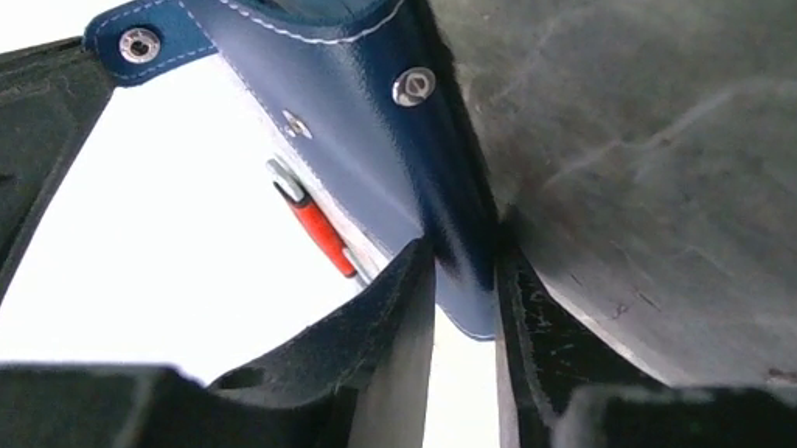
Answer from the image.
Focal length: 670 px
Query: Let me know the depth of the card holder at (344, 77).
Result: Around 10.3 cm.
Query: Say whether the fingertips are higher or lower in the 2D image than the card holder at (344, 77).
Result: Lower.
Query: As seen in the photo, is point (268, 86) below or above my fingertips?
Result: Above.
